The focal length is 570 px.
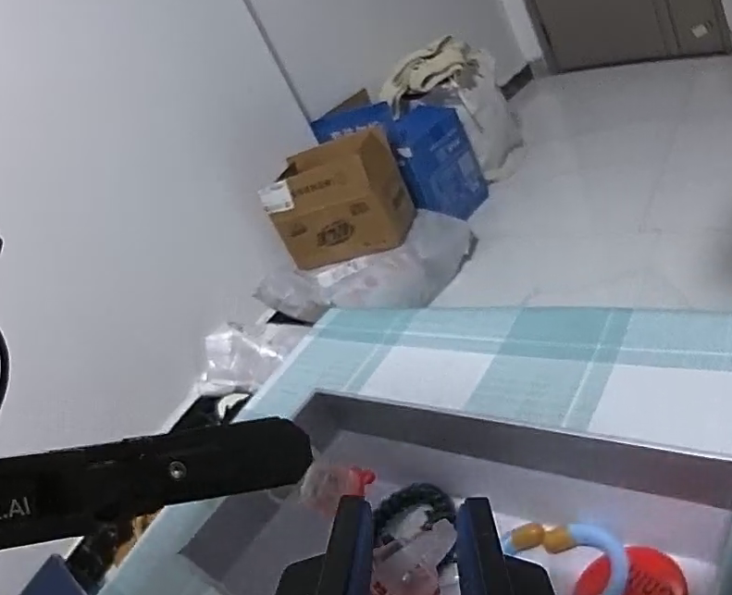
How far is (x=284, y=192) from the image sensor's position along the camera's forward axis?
1.181 metres

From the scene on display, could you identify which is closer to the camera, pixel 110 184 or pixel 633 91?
pixel 110 184

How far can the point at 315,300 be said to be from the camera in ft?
3.901

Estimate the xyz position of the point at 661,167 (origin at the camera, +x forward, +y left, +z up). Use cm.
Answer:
(127.4, -72.8, 34.5)

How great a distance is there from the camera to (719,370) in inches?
8.98

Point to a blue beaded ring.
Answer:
[606,548]

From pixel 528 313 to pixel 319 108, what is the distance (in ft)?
4.049

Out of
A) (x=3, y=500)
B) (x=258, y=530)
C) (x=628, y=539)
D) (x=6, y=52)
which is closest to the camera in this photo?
(x=3, y=500)

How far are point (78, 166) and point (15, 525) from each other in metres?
1.055

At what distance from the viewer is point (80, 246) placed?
0.987 m

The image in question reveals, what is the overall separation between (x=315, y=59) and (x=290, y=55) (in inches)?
3.42

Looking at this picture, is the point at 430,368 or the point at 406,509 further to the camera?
the point at 430,368

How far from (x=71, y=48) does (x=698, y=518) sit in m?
1.191

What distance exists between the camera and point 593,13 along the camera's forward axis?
6.752 ft

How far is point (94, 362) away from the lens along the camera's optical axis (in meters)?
1.009

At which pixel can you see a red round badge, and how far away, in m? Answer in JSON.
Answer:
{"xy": [643, 594], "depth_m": 0.154}

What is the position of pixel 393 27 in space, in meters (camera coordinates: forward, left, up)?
(1.662, -0.071, 0.857)

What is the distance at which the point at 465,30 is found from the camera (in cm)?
197.7

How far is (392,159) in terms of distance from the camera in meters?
1.247
